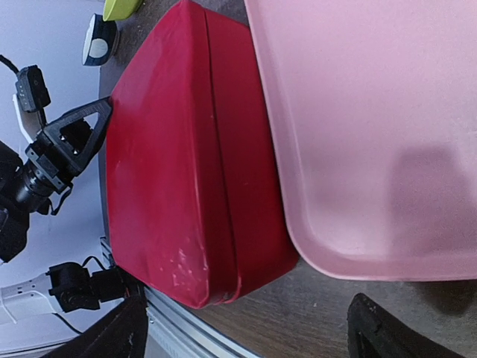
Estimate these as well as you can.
Q1. Tell me whether the pink tray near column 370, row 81 is left or right of the end effector.
A: left
B: right
A1. B

Q2. Tell me whether the green bowl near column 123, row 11 is left or right of the end effector.
A: left
B: right
A2. A

Q3. how much further does the gripper need to advance to be level with the pink tray
A: 2.4in
B: 1.4in
C: 6.5in
D: 3.9in
A3. A

Q4. As viewed from the wrist camera, by how much is the green bowl above or below the gripper's line?
A: 8.1in up
B: 8.1in down
A4. A

Q5. How much up or down, in end-effector terms, separates the jaws' aim from the pink tray?
A: 3.4in down
B: 3.4in up
A5. B

Q6. Teleop check — nudging the hand 6in forward, would it still be short of the green bowl?
A: No
B: Yes
A6. B

